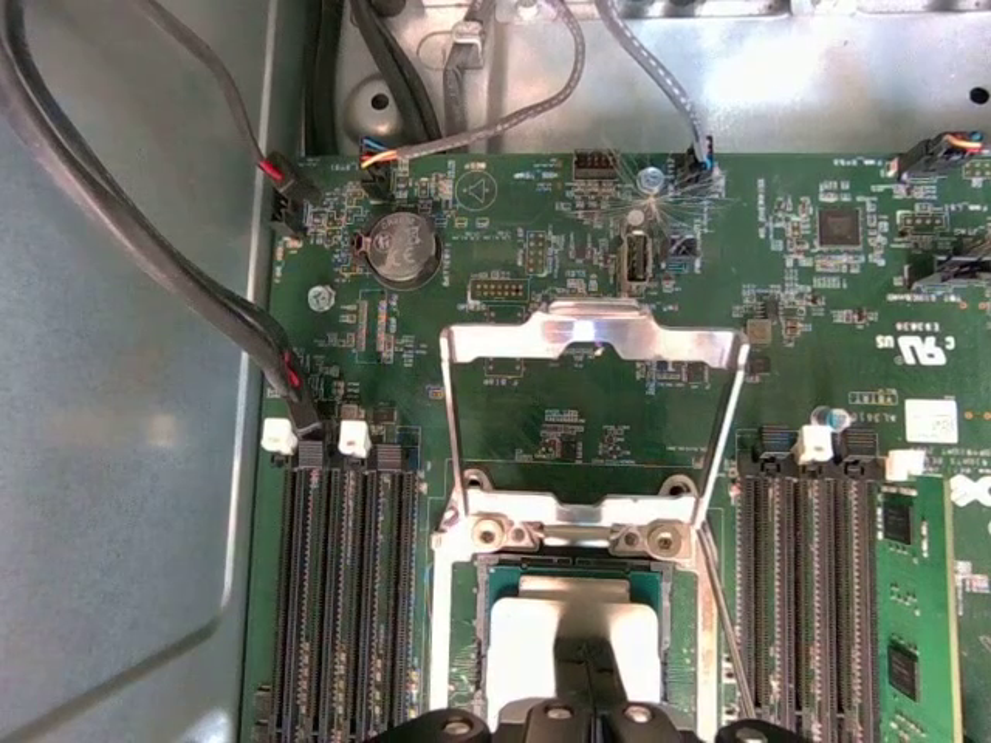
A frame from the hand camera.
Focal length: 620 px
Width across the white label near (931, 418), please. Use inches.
0.5 in.
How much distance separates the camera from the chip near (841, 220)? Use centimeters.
17.0 cm.
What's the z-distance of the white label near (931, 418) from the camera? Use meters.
0.163 m.
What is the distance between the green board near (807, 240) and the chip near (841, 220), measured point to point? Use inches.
0.4 in.
